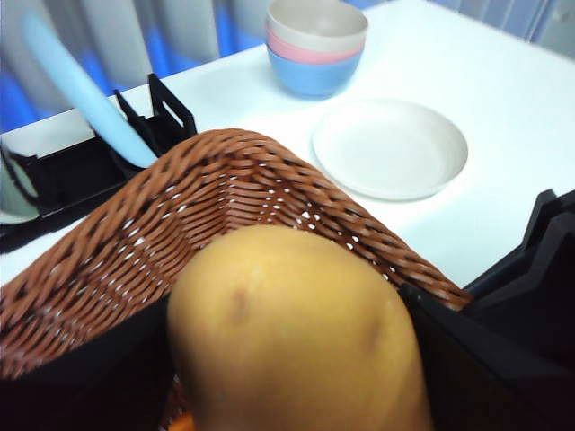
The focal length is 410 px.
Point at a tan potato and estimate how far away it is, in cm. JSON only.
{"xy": [296, 341], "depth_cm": 8.5}
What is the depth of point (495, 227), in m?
0.47
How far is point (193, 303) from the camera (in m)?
0.09
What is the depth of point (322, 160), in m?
0.53
